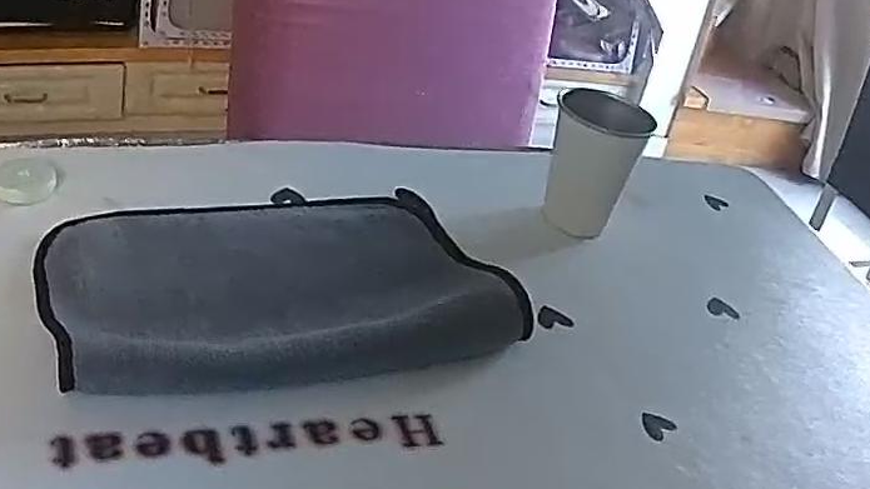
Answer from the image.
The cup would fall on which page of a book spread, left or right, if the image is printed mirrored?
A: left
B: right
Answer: A
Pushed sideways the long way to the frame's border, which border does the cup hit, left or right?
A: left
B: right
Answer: A
